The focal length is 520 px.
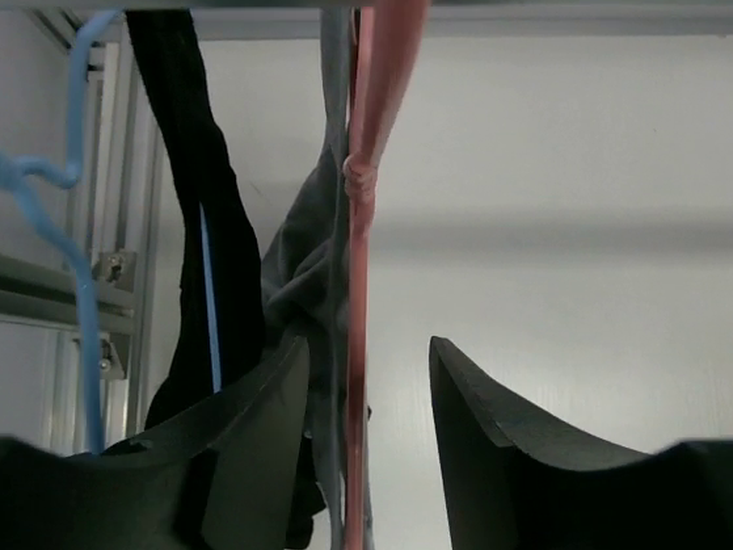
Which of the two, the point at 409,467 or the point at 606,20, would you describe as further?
the point at 606,20

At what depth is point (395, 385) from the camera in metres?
0.51

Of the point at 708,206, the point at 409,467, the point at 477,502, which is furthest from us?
the point at 708,206

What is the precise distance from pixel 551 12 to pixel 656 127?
174mm

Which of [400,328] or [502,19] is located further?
[502,19]

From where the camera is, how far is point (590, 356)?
20.28 inches

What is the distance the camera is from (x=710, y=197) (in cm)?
54.7

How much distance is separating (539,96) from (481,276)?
0.21 m

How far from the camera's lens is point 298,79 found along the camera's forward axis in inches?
22.38

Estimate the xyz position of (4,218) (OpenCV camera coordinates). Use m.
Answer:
(-0.338, -0.053, 0.480)

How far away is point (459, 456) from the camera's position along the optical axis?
0.328 ft

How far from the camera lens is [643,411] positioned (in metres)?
0.51

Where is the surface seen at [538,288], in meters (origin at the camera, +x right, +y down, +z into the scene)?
(0.177, 0.014, 0.527)

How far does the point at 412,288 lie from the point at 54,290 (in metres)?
0.31

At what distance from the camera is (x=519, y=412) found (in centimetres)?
8.8

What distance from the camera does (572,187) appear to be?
54.7 cm

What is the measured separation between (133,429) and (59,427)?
0.286ft
